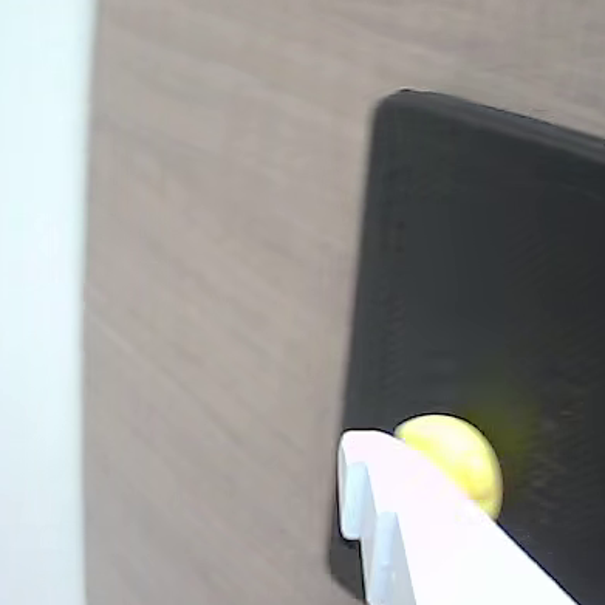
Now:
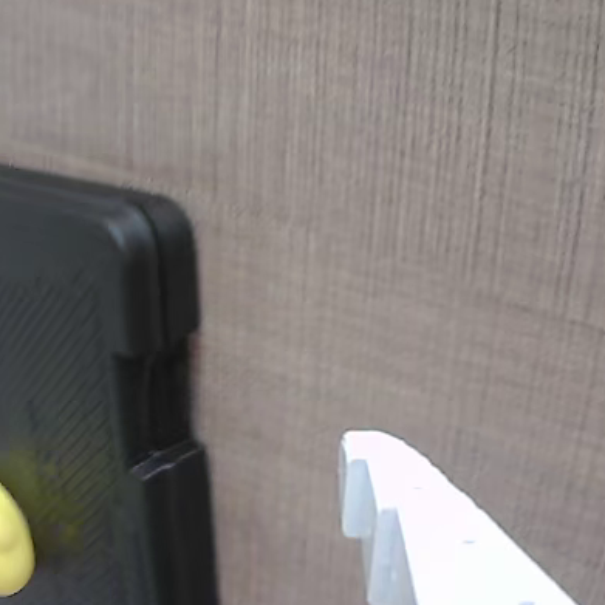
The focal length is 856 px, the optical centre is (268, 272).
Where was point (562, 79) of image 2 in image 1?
out of view
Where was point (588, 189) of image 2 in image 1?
out of view
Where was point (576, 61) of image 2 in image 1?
out of view
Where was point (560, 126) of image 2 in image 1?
out of view
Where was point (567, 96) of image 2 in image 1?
out of view
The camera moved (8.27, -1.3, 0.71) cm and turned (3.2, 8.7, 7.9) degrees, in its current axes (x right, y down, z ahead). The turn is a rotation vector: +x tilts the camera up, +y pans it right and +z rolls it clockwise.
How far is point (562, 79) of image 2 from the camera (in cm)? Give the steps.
Match in image 1: out of view, so can't triangulate
Depth by eye ≈ 12.7 cm
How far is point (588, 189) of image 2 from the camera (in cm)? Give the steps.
Match in image 1: out of view, so can't triangulate
Depth by eye ≈ 12.9 cm
